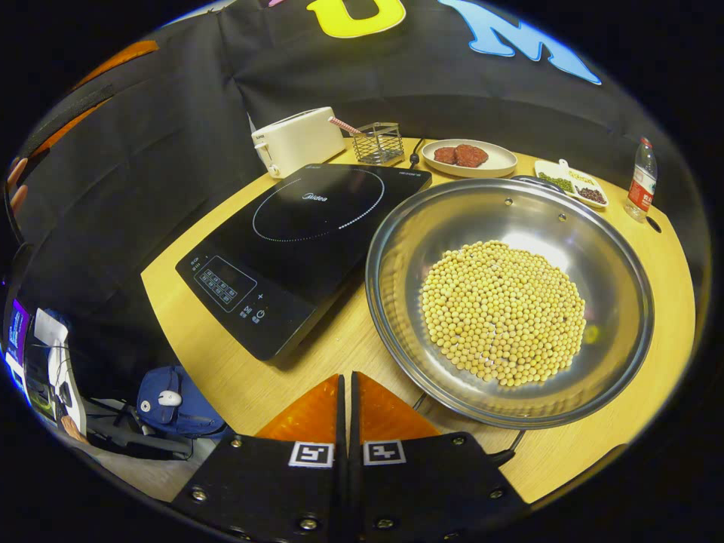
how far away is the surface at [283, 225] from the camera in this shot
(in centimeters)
28.1 centimeters.
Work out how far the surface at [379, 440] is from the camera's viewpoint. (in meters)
0.069 meters.
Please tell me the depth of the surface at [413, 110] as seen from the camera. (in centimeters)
52.9 centimeters.
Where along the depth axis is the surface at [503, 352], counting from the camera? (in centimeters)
16.4 centimeters.
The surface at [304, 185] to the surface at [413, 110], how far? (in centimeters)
46.2 centimeters.
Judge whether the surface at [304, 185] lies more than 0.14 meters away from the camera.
Yes.
